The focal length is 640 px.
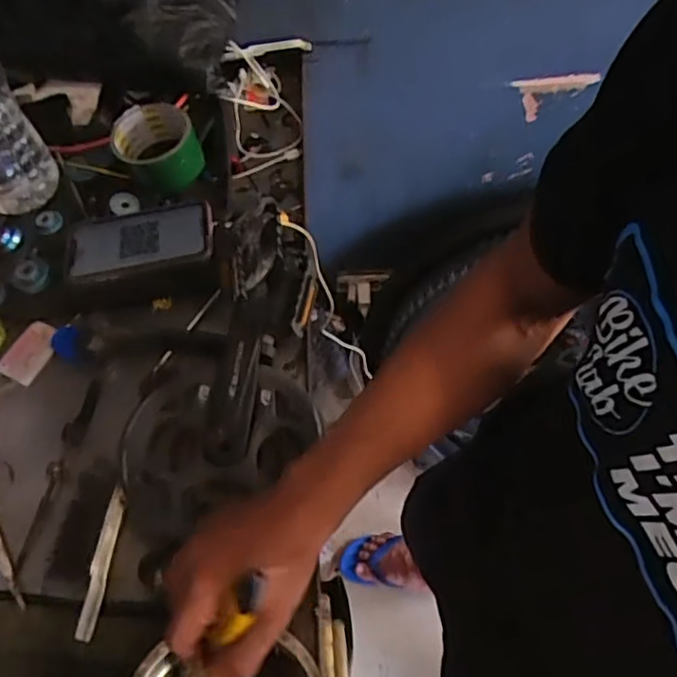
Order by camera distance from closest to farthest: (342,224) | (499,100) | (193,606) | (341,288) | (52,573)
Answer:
(193,606) → (52,573) → (499,100) → (342,224) → (341,288)

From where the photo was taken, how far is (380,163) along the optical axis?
1.08m

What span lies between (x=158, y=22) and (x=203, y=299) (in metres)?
0.31

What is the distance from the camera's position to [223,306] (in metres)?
0.67

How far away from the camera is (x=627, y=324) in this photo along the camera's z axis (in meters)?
0.26

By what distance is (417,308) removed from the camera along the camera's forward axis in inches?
45.16

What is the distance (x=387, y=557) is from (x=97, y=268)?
0.91 m

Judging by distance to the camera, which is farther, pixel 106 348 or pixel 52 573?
pixel 106 348

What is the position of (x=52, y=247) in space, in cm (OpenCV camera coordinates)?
(-30.3, -9.6, 67.4)

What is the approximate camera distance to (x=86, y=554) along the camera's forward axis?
0.56 m

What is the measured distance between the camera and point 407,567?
1.30 m

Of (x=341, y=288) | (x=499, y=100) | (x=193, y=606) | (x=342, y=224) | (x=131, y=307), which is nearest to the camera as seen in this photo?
(x=193, y=606)

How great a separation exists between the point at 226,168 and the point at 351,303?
0.60 meters

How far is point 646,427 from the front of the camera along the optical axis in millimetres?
248

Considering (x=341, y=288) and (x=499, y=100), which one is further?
(x=341, y=288)

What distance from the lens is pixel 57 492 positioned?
583 mm

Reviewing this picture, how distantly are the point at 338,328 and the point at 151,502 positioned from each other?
0.90 meters

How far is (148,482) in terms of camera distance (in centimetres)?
54.3

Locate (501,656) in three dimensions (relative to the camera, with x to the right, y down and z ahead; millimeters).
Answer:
(129, 252, 504)

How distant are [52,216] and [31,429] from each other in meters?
0.23

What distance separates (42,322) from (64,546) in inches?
9.89

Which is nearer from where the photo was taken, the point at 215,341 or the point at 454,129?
the point at 215,341

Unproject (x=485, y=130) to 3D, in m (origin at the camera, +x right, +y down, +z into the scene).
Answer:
(0.242, -0.341, 1.045)
